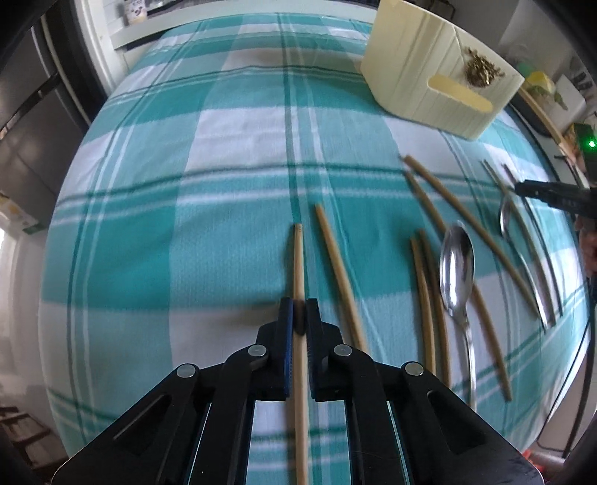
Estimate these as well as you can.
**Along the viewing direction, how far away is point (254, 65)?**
8.4 in.

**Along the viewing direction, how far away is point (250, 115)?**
6.9 in.

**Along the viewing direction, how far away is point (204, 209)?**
5.5 in.

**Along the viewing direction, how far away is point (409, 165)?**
6.8 in.

